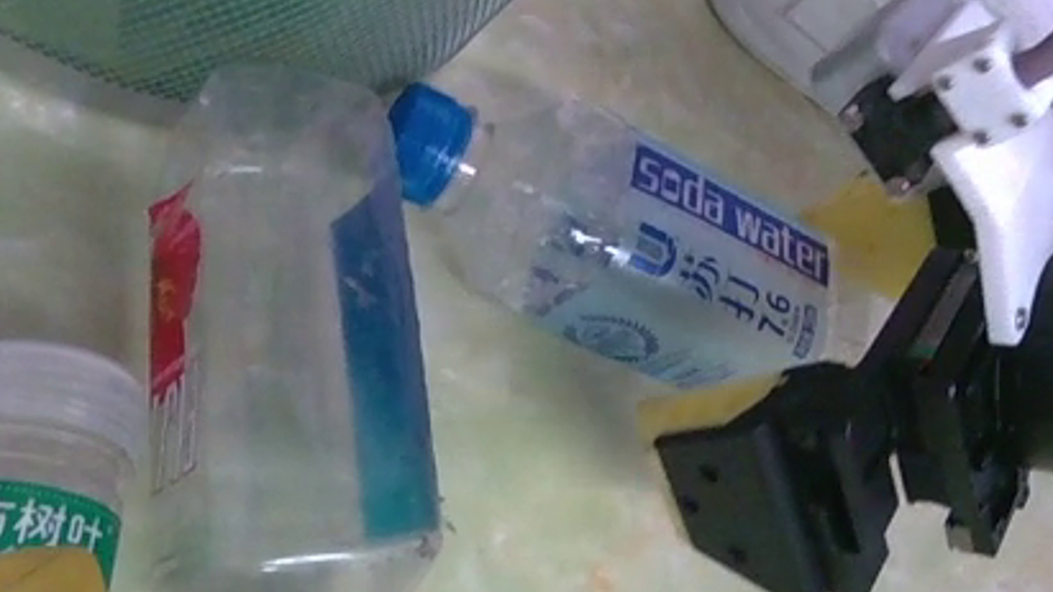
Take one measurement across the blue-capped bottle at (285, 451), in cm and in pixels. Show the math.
Real size ≈ 5.9 cm
Edges: (153, 462), (429, 441)
Apparent size = √((429 - 153)² + (462 - 441)²) = 277 px
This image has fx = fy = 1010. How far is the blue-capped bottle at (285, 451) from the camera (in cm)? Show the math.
Distance from the camera = focal length × real size / apparent size = 1010 × 5.9 / 277 = 21.5 cm
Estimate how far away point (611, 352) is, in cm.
31.3
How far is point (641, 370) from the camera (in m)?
0.324
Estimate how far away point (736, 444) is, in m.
0.234
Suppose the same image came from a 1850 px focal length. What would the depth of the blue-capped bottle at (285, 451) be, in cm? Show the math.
Distance from the camera = focal length × real size / apparent size = 1850 × 5.9 / 277 = 39.4 cm
